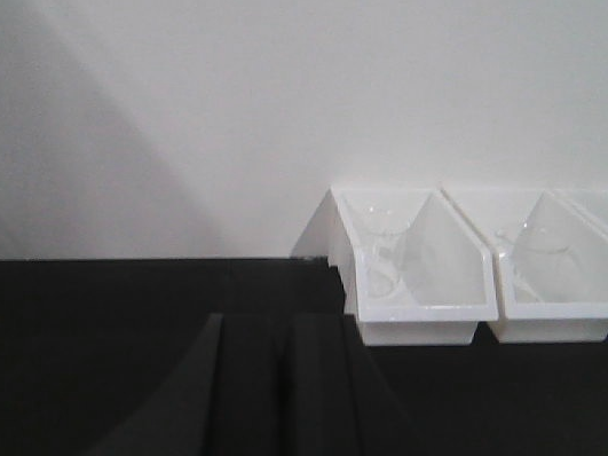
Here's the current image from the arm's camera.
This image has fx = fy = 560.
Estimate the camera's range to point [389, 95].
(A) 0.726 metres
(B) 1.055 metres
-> A
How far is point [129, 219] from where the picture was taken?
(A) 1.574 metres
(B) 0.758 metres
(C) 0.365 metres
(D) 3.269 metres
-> B
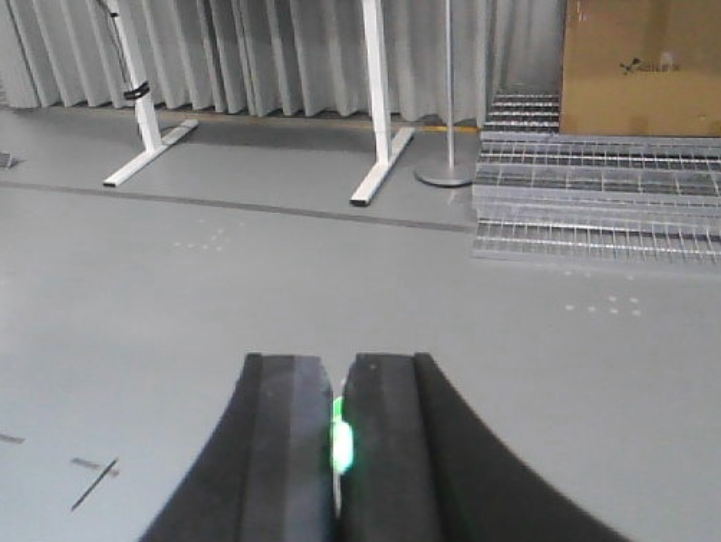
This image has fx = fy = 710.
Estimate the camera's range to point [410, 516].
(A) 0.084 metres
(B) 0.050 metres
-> A
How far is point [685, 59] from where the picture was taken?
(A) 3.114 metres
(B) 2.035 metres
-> B
